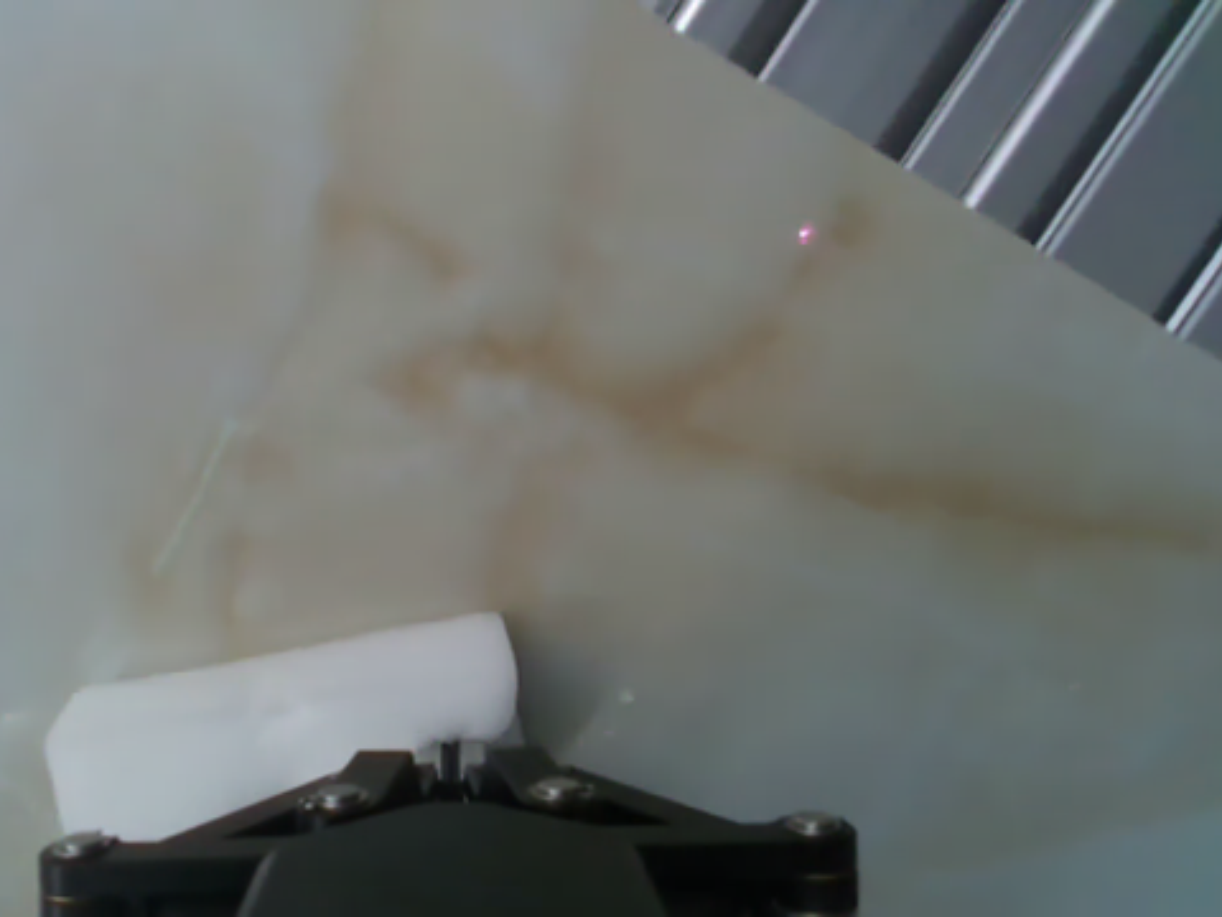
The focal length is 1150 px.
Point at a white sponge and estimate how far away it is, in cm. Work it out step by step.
Position in the image: (174, 747)
Endpoints: (53, 777), (515, 688)
Span in the image = √((515 - 53)² + (777 - 688)²) = 470 px
Actual span ≈ 9.5 cm
Distance = focal length × actual span / span in the image = 1150 × 9.5 / 470 = 23.2 cm
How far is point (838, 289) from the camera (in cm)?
26.7
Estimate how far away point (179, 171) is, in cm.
25.5
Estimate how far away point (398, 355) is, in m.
0.26
